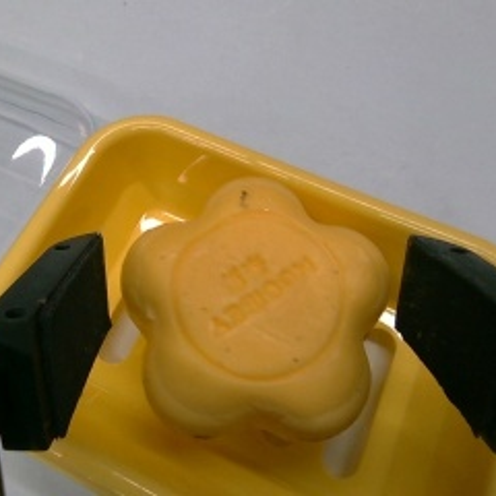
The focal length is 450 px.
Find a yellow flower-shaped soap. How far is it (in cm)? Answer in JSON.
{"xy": [255, 284], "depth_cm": 9.9}
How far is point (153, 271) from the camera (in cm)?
10.2
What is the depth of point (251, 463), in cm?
11.8
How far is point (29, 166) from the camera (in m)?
0.165
